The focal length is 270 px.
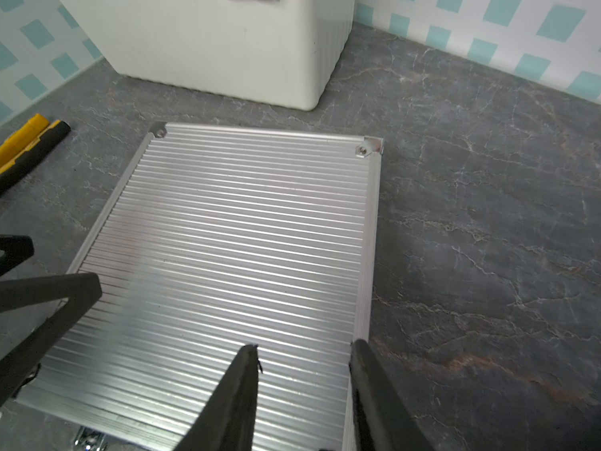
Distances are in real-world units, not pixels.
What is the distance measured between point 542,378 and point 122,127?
1.558 feet

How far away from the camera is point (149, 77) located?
1.194 feet

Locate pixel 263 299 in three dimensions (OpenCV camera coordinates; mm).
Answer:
(-23, 42, 167)

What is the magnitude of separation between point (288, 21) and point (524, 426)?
330 millimetres

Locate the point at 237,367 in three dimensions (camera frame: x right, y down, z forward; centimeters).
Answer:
(-1.9, 4.0, 8.3)

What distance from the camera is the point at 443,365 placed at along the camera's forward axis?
19.6cm

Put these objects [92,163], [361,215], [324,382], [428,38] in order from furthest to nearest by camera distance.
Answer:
[428,38] → [92,163] → [361,215] → [324,382]

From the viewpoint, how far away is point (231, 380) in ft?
0.25

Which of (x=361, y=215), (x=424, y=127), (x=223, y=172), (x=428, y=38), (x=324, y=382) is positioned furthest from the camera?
(x=428, y=38)

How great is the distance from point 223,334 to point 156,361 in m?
0.04

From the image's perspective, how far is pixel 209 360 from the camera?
0.15m

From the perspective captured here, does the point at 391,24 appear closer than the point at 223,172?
No

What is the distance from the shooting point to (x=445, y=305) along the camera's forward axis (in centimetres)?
21.2

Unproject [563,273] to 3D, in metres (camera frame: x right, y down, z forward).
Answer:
(0.208, 0.035, 0.214)

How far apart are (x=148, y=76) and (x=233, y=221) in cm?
30.0

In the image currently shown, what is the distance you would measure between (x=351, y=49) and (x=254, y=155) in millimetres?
252

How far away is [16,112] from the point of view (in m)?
0.43

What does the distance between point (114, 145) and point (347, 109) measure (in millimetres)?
289

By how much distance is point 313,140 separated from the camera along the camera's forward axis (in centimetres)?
21.7

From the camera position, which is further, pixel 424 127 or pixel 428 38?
pixel 428 38

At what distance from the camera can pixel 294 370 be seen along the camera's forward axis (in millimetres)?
149

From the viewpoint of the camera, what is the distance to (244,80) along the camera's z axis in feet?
1.02
